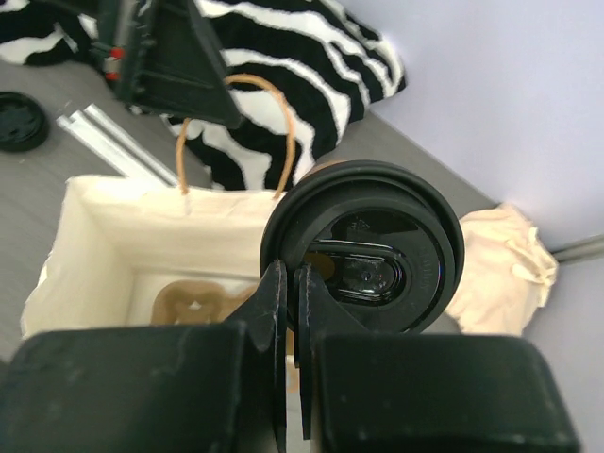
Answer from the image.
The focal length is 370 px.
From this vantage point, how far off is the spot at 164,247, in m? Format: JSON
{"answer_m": 0.40}

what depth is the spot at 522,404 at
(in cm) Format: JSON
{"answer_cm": 3}

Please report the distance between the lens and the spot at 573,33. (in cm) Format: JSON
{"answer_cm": 47}

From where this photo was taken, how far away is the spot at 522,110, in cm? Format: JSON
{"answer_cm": 58}

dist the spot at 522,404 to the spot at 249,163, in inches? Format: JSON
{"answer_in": 22}

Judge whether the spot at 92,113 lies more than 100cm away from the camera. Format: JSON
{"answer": false}

